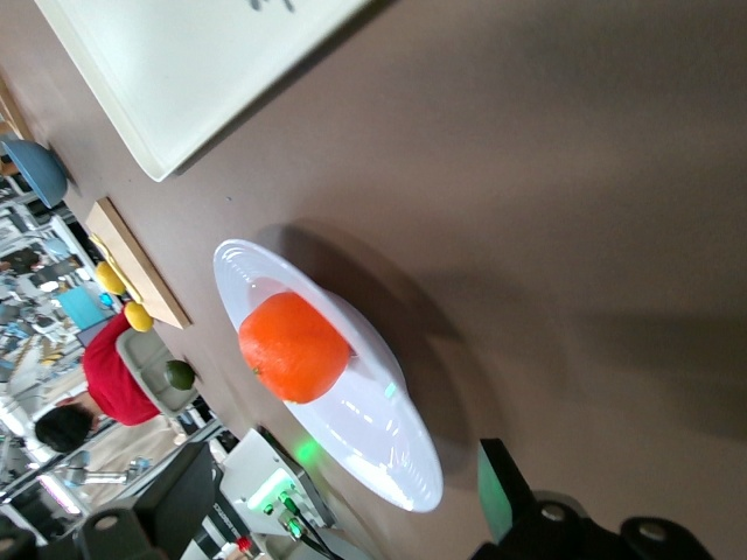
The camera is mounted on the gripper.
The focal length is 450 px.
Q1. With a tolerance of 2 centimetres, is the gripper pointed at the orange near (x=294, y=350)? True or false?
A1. False.

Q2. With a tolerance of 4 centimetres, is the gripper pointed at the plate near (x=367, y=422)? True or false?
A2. False.

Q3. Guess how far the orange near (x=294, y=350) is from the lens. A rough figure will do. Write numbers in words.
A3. Twenty-six centimetres.

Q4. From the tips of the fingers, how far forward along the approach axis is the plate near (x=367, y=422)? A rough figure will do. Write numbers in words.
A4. Eighteen centimetres.

